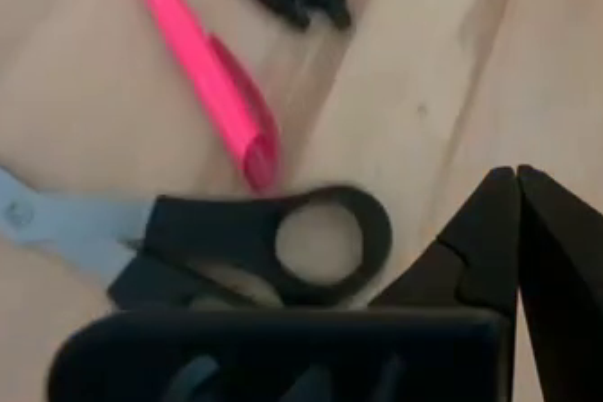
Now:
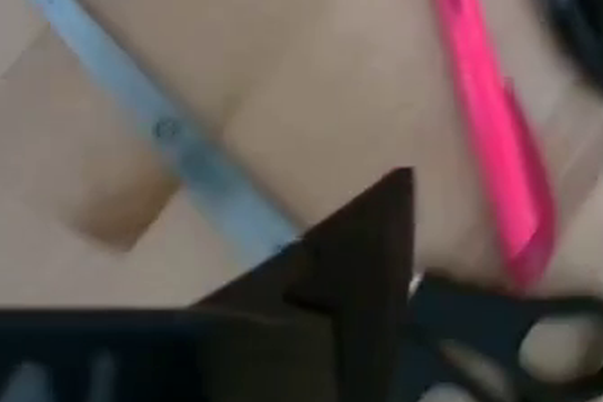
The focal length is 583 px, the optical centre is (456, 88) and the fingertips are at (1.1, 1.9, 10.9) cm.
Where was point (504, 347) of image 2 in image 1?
[252, 245]
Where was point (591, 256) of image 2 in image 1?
[332, 159]
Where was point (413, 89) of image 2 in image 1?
[134, 58]
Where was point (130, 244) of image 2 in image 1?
out of view
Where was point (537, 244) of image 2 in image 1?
[262, 150]
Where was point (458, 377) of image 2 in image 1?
[211, 286]
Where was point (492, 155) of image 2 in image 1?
[205, 88]
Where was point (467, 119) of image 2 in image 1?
[181, 68]
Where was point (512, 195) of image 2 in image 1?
[228, 114]
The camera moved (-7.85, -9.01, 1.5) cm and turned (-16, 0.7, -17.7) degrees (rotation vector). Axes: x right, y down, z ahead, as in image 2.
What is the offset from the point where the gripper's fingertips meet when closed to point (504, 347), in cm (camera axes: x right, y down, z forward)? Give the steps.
Match in image 1: (252, 245)
Lens distortion: small
Corrected for the turn = (252, 245) rotated by (16, -0.7, 17.7) degrees = (235, 13)
Disparity in y = 13 - 347 = -334 px
Pixels from centre = 13 - 88 = -75 px
Depth = (focal length * move down - pixels from centre * move ahead) / disparity = (583 * (-9.01) - (-75) * 1.5) / (-334) = (-5252.83 - (-112.5)) / (-334) = -5140.33 / (-334) = 15.4 cm
Right of the camera = (x - centre x) * depth / focal length = (504 - 456) * 15.4 / 583 = 1.3 cm
Down from the camera = (y - centre y) * depth / focal length = (347 - 88) * 15.4 / 583 = 6.8 cm
From the fingertips = (right, down, depth) - fingertips = (1.3, 6.8, 15.4) - (1.1, 1.9, 10.9) = (0.2, 4.9, 4.5) cm
Between the fingers? no
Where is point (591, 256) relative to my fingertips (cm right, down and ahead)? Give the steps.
Match in image 1: (332, 159)
Lens distortion: small
Corrected for the turn = (332, 159) rotated by (16, -0.7, 17.7) degrees = (332, -46)
Disparity in y = -46 - 256 = -302 px
Pixels from centre = -46 - 88 = -134 px
Depth = (focal length * move down - pixels from centre * move ahead) / disparity = (583 * (-9.01) - (-134) * 1.5) / (-302) = (-5252.83 - (-201)) / (-302) = -5051.83 / (-302) = 16.7 cm
Right of the camera = (x - centre x) * depth / focal length = (591 - 456) * 16.7 / 583 = 3.9 cm
Down from the camera = (y - centre y) * depth / focal length = (256 - 88) * 16.7 / 583 = 4.8 cm
From the fingertips = (right, down, depth) - fingertips = (3.9, 4.8, 16.7) - (1.1, 1.9, 10.9) = (2.8, 2.9, 5.8) cm
Between the fingers? no
